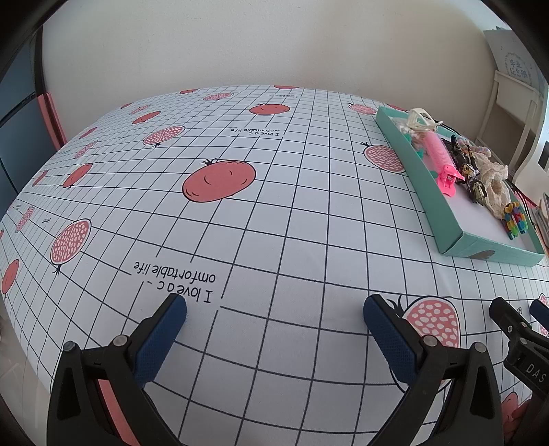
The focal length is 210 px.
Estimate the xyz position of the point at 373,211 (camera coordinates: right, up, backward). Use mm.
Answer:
(84, 21, -163)

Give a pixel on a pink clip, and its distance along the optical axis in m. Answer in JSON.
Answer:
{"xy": [443, 161], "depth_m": 0.174}

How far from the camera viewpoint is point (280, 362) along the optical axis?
95mm

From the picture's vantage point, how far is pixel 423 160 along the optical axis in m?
0.225

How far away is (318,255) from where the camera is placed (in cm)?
13.7

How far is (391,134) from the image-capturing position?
241 millimetres

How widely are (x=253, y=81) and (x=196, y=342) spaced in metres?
0.672

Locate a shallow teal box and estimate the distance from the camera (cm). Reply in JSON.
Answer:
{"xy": [412, 165], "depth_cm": 18.7}

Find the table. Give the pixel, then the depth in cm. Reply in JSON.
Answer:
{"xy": [261, 213], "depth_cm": 16.1}

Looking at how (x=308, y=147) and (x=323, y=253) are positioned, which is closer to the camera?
(x=323, y=253)

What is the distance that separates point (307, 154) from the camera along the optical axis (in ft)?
0.715

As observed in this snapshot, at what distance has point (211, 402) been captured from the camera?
80 millimetres

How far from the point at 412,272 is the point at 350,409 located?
0.330 feet

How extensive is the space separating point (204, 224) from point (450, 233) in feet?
0.631

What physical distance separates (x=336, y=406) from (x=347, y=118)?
14.75 inches

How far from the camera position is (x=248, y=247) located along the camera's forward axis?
0.463ft

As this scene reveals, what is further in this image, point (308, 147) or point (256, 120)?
point (256, 120)

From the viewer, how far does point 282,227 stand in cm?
15.2

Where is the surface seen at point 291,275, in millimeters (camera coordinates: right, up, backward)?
(11, -24, -128)

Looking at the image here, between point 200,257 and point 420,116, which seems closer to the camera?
point 200,257

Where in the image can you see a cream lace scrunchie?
[494,178]
